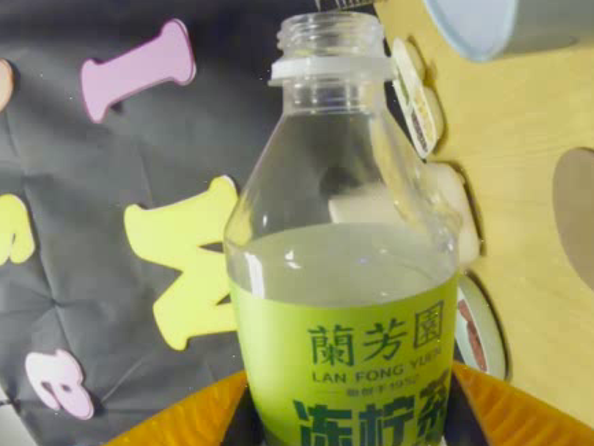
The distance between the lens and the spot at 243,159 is 30 inches.
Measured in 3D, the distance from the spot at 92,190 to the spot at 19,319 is 19 inches.
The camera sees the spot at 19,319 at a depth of 37 inches.
